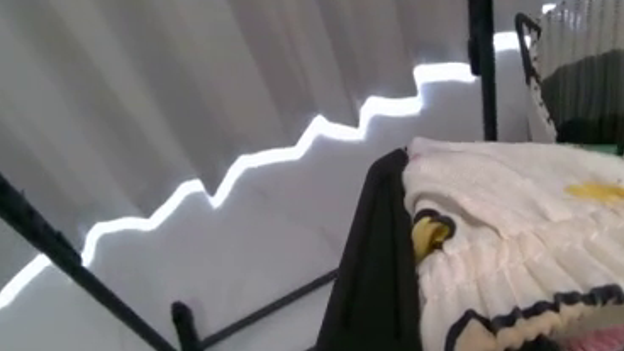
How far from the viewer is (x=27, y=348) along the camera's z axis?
1322 millimetres

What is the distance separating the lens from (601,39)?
1027mm

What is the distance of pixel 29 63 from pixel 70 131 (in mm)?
216

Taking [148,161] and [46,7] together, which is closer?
[46,7]

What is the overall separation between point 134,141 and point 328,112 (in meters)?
0.54

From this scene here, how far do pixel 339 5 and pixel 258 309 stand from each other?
82.4cm

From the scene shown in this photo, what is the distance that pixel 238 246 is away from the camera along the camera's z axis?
4.518 feet

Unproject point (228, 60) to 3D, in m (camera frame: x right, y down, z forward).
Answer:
(-0.222, -0.306, 1.487)

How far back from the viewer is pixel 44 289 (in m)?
1.42

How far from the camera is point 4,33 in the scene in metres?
1.22

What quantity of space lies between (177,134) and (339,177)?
482mm

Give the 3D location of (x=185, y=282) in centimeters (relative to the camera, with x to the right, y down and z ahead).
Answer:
(-30.3, 25.9, 134.7)

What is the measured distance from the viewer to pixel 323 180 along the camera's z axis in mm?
1450

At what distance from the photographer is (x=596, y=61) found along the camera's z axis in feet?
3.46

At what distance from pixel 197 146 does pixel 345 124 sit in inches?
16.87

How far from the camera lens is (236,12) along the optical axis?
4.610 ft

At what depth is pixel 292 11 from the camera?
1452 mm

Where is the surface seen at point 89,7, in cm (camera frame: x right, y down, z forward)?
(-49.0, -37.0, 125.2)

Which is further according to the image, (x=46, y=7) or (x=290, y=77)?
(x=290, y=77)

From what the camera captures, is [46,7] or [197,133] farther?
[197,133]

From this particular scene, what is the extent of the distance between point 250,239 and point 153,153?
416 mm
